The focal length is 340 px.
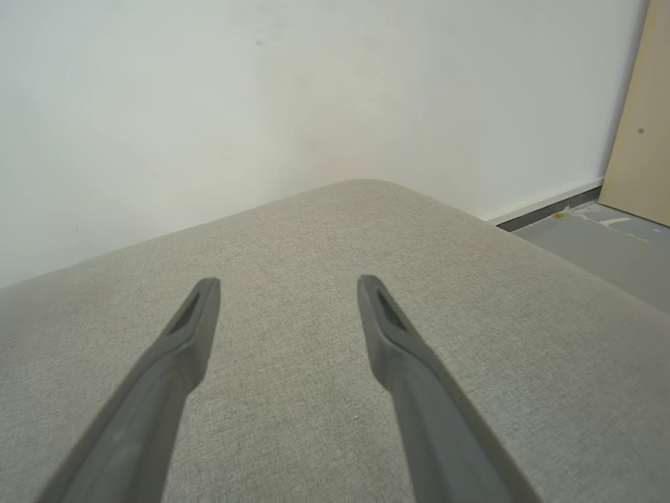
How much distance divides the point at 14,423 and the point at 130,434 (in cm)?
23.1

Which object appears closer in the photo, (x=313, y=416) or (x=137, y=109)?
(x=313, y=416)

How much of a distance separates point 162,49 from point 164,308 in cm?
42.2

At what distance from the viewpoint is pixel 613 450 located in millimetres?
166

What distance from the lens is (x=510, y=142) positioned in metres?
0.80

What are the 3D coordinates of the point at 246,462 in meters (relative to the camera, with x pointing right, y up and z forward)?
(-0.047, -0.113, 0.171)

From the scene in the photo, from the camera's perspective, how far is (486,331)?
0.769 feet

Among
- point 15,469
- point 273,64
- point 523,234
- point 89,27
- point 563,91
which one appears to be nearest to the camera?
point 15,469

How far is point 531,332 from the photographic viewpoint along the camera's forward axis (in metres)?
0.23

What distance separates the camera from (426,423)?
66mm

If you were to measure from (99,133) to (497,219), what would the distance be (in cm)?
84.6

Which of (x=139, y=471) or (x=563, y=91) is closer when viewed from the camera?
(x=139, y=471)

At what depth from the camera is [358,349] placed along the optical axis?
22.8 cm

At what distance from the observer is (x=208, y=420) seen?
0.19 meters

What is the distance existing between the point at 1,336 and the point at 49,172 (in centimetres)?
32.7

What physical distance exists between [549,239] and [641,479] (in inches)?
33.50

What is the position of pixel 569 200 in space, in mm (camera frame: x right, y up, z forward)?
(602, 128, 944)

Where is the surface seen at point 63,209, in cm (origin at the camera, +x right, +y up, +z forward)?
(-43.8, 7.0, 51.3)

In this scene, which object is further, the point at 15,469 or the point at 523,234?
the point at 523,234

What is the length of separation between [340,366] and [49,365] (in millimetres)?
222

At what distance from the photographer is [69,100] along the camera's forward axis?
470 millimetres

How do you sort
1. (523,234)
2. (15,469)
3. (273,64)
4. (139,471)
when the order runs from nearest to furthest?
(139,471), (15,469), (273,64), (523,234)

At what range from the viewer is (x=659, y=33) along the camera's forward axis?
74.5 centimetres
